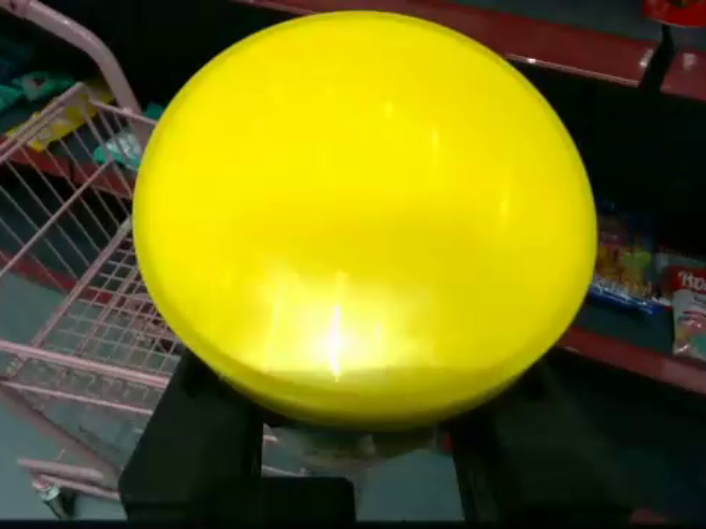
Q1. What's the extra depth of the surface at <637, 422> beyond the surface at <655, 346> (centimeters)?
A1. 29.0

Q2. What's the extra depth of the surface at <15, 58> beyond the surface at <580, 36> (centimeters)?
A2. 56.8

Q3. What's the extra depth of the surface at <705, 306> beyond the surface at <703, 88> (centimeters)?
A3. 30.3

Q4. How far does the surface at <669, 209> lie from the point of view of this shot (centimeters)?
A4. 94.1

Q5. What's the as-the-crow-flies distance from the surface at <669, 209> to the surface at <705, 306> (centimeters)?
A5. 22.2

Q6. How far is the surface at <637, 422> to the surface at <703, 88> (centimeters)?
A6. 81.1

